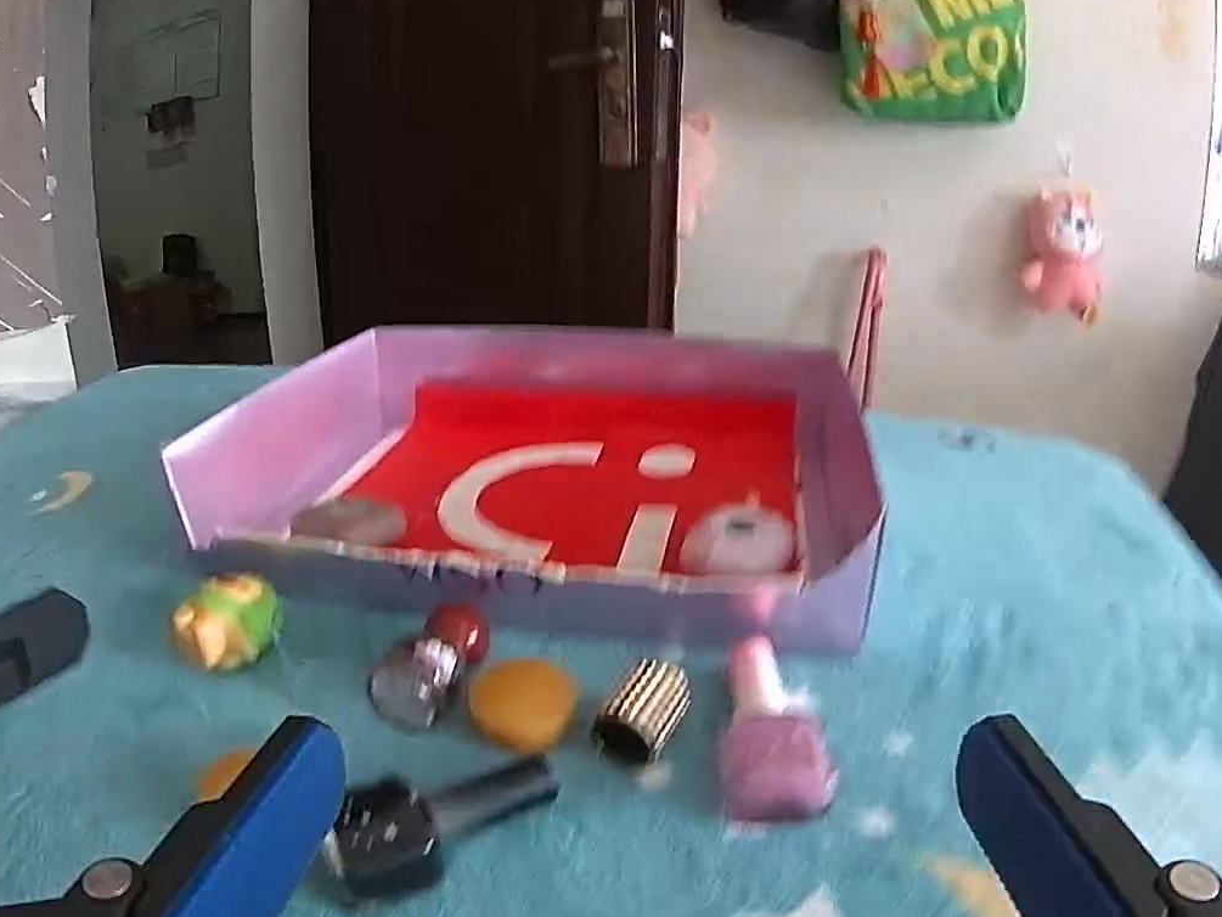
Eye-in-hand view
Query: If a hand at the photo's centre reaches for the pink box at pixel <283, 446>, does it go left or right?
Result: Left.
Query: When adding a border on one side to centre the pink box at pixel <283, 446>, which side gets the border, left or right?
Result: Left.
